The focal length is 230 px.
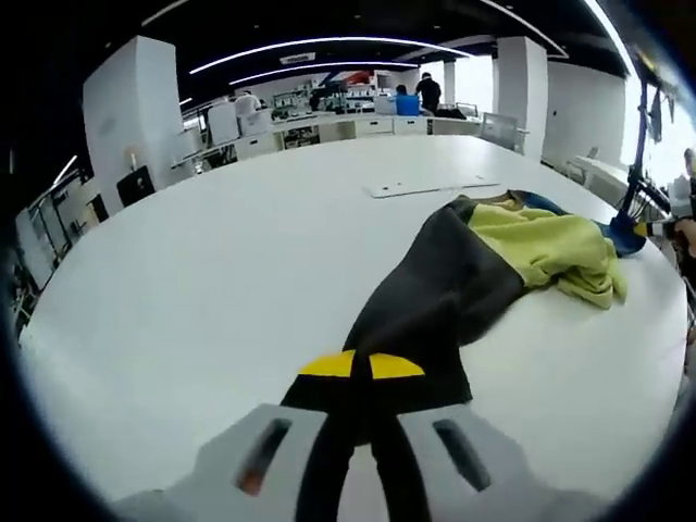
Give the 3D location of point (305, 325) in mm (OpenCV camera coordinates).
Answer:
(-46, 59, 187)

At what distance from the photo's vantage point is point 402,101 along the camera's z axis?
2.080 meters

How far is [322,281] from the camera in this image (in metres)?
0.229

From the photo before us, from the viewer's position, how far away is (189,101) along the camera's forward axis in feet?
12.633

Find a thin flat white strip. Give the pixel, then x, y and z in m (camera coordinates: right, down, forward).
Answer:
(430, 187), at (0.133, -0.127, 0.399)

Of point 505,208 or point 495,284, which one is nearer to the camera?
point 495,284

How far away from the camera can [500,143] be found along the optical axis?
81.78 inches

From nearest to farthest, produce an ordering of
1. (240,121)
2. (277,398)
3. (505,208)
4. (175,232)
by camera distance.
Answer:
(277,398) → (505,208) → (175,232) → (240,121)

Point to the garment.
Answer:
(435, 299)

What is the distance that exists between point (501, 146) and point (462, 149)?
83.18 inches

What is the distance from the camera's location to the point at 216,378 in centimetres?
14.2

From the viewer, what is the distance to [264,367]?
6.09 inches

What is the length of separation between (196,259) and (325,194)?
25.0cm

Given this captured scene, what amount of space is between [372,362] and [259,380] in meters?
0.104

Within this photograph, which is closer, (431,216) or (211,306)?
(211,306)

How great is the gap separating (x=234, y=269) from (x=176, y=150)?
229.4 centimetres

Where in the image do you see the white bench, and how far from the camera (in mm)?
(196, 283), 236 mm

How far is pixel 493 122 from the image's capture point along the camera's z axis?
6.914 feet

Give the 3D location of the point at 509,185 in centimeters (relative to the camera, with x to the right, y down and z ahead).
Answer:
(34.2, -16.0, 42.1)

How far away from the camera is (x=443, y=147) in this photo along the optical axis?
701mm
